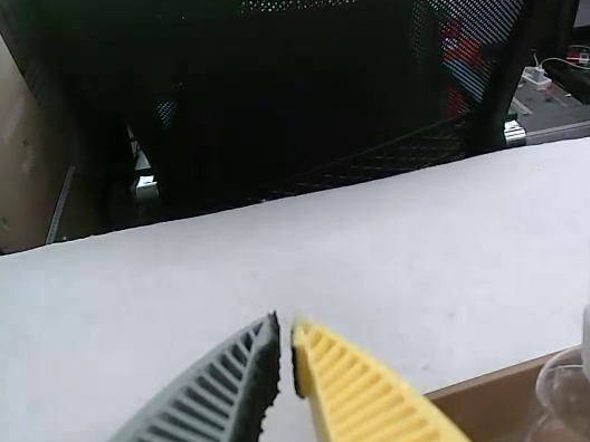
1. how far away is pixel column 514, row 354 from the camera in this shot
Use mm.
approximately 300 mm
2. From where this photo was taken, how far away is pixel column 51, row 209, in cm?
approximately 167.8 cm
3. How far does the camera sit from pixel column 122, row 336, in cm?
approximately 35.9 cm
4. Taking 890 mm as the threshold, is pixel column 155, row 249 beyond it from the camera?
no
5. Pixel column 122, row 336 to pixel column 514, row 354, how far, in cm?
approximately 26.1 cm
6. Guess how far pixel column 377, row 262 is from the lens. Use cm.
approximately 37.7 cm
